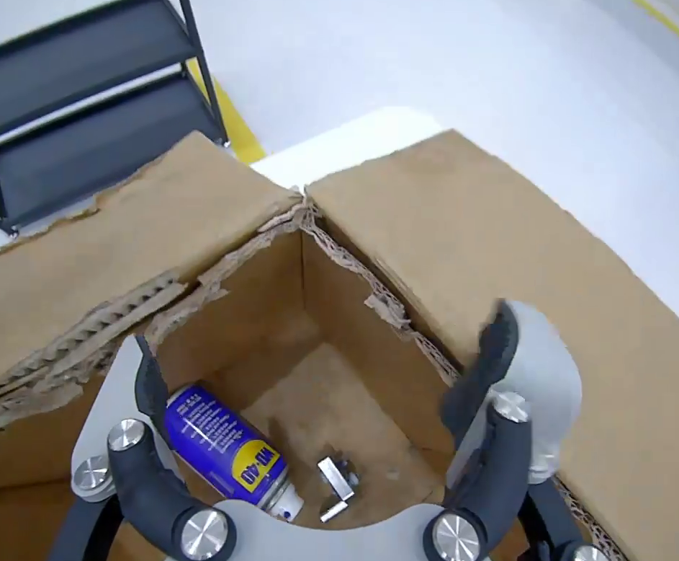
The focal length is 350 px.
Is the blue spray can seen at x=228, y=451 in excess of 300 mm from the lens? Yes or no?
no
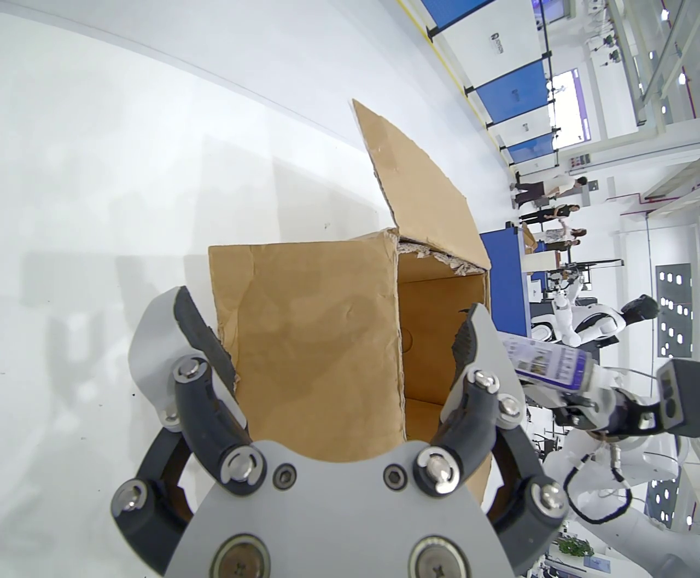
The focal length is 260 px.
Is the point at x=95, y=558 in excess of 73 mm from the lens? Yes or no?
yes
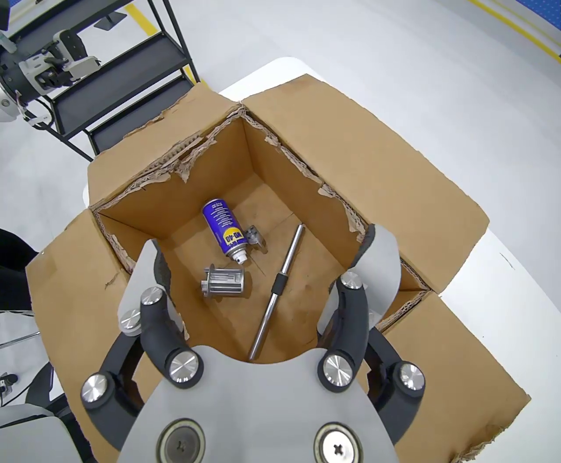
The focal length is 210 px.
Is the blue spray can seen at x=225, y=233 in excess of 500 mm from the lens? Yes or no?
no
